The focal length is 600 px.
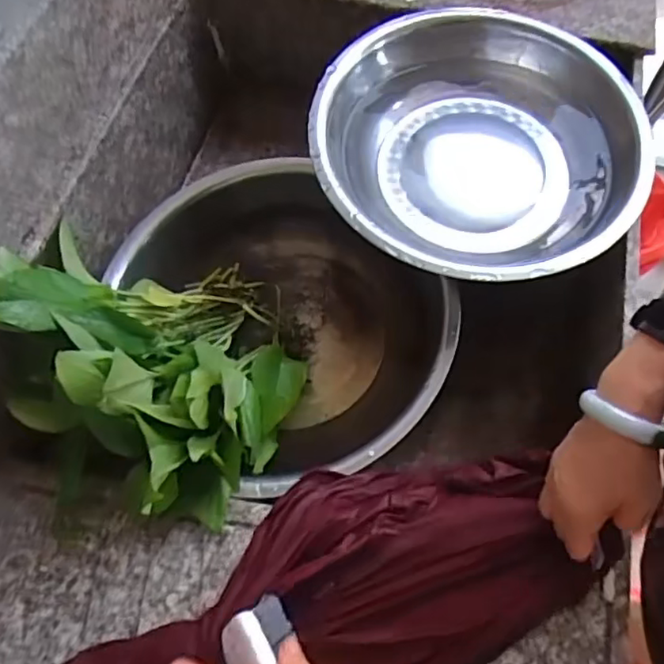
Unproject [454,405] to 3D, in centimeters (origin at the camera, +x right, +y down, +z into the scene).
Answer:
(14.4, 8.1, 69.2)

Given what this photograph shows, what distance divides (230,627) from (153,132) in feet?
1.786

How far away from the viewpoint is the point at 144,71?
0.700m

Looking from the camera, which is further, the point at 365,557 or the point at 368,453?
the point at 368,453

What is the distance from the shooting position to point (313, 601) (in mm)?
526

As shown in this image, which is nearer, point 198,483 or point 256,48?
point 198,483

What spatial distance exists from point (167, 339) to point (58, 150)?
0.693ft

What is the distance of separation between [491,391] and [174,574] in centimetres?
35.4

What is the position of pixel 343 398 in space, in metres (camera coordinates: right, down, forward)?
(0.020, 0.074, 0.731)

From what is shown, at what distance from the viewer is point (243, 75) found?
2.810 feet

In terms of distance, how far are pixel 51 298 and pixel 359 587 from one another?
0.367m

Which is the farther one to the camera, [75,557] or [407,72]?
[407,72]

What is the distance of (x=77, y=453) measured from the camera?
0.682m

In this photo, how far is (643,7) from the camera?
65.0 centimetres

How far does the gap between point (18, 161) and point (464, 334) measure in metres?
0.459

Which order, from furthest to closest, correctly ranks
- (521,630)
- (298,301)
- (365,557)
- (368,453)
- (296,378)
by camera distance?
(298,301)
(296,378)
(368,453)
(365,557)
(521,630)

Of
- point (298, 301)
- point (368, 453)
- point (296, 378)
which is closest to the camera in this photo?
point (368, 453)

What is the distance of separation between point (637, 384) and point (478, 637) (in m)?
0.224

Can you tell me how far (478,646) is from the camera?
0.473 m

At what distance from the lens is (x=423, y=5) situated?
26.62 inches

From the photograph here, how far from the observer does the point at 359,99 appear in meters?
0.661

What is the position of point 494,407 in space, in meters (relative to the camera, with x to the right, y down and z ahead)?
(0.189, 0.084, 0.685)

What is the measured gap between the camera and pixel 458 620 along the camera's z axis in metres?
0.476
